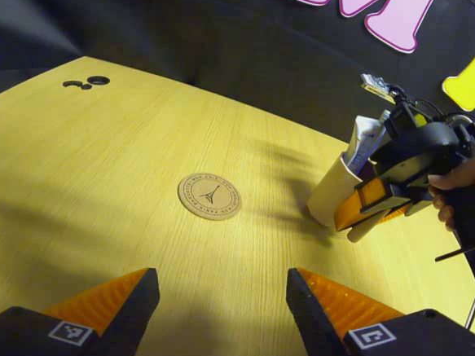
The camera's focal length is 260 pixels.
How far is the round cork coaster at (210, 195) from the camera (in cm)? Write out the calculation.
Real size: about 8.6 cm
Opposite edges: (178, 196), (240, 196)
Size in pixels = 240 - 178 = 62 px
Distance from the camera = focal length * real size / size in pixels = 260 * 8.6 / 62 = 36.1 cm
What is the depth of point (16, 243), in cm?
18.4
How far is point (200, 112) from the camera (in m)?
0.52
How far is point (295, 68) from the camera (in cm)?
54.3
